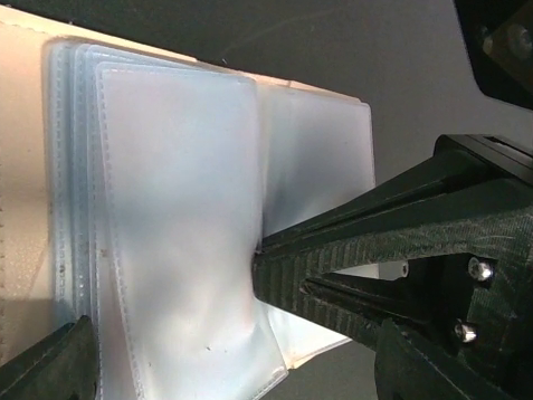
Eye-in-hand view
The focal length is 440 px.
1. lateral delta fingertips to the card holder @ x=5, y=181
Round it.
Left by 5 centimeters.
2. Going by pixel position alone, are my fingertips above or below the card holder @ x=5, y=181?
Below.
